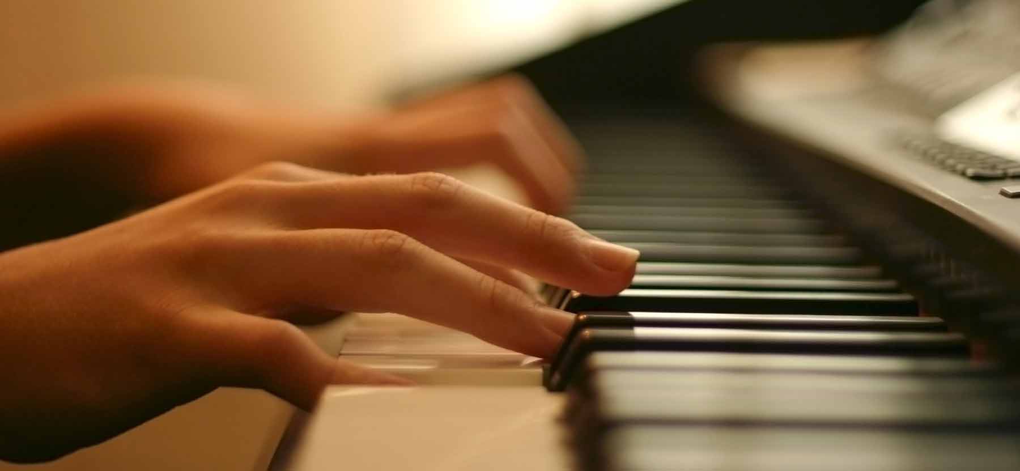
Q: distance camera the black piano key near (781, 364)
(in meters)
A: About 0.336m.
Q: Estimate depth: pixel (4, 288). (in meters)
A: About 0.399m.
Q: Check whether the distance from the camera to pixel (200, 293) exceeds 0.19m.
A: Yes.
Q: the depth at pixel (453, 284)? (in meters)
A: About 0.378m.
